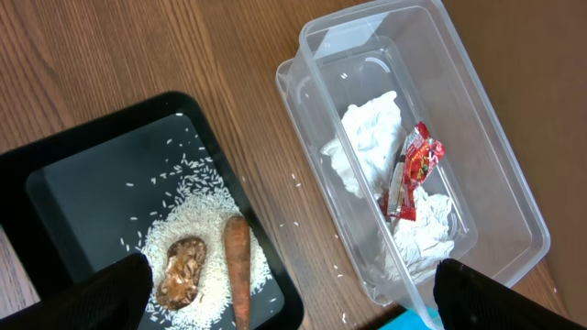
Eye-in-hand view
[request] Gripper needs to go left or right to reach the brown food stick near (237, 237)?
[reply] Left.
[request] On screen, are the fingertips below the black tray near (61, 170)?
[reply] Yes.
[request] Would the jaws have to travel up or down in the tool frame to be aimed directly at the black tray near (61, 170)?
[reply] Down.
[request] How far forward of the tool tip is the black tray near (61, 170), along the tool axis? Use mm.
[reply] 182 mm.
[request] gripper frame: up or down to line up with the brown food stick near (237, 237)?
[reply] Down.
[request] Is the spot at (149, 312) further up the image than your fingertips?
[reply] No.
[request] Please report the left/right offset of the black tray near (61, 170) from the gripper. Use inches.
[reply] Left by 8.8 in.
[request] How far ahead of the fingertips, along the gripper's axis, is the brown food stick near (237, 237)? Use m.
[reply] 0.163 m.
